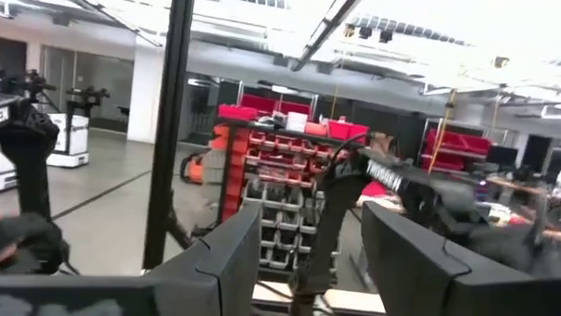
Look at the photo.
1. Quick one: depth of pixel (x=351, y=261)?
293.3 cm
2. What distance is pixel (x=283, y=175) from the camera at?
231.5 cm
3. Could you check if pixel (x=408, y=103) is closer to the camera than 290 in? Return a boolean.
True
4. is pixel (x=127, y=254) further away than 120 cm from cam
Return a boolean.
True
